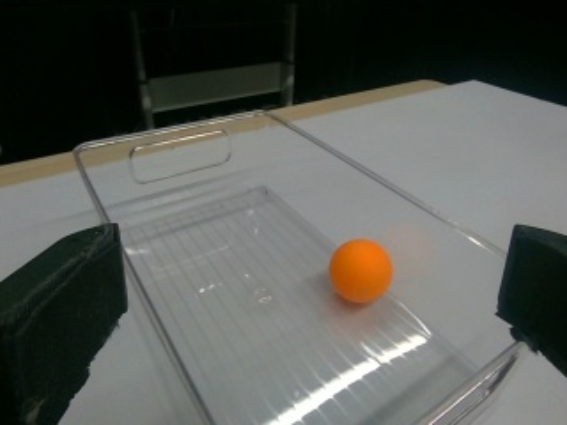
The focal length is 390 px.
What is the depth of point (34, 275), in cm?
6.2
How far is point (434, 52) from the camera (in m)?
1.387
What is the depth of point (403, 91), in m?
0.716
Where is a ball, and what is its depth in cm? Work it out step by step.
Position in the image: (362, 270)
Edges: (360, 239), (360, 305)
Size in pixels = 305 - 239 = 66 px
True size ≈ 4.2 cm
Depth = focal length · true size / size in pixels = 390 · 4.2 / 66 = 24.8 cm
